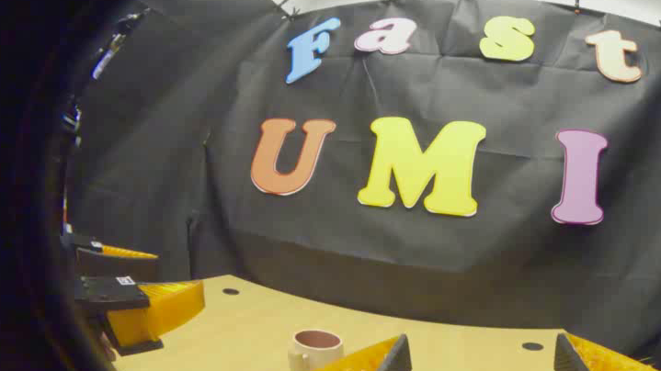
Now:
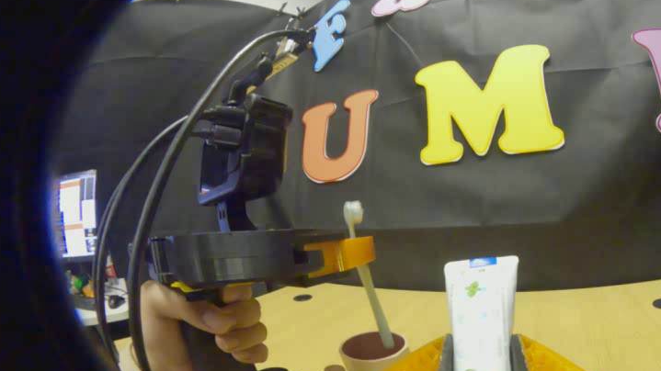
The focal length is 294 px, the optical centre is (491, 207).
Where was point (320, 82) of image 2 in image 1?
[288, 95]
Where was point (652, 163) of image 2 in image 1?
[541, 241]
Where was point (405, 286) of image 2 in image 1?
[323, 300]
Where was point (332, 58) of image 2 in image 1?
[305, 75]
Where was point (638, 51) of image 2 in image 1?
[557, 147]
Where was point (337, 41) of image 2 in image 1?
[315, 60]
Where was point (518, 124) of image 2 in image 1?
[443, 190]
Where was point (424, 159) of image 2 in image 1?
[360, 198]
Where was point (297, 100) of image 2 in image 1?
[262, 105]
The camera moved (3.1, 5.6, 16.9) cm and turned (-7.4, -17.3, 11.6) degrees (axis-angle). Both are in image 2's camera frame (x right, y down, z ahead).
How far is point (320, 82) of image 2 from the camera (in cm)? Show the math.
Match in image 1: (288, 95)
Lens distortion: too large to triangulate
Depth ~ 87.0 cm
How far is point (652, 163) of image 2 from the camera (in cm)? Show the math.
Match in image 1: (541, 241)
Lens distortion: too large to triangulate
Depth ~ 56.6 cm
